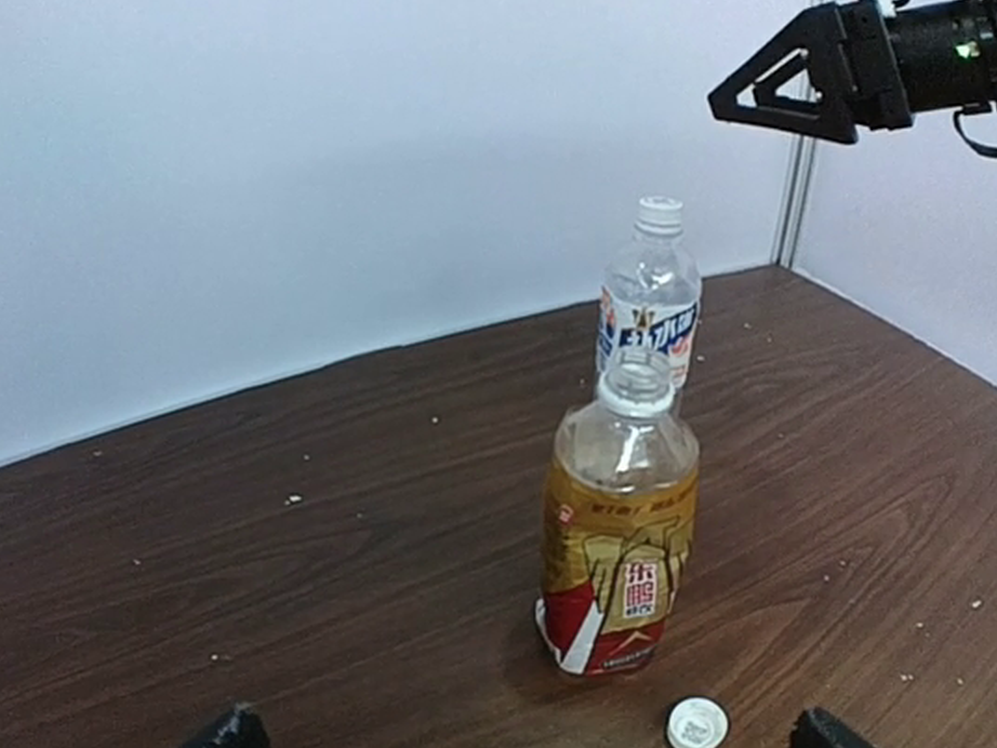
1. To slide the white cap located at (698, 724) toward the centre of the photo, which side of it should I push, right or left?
right
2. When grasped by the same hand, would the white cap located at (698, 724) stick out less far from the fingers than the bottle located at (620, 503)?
yes
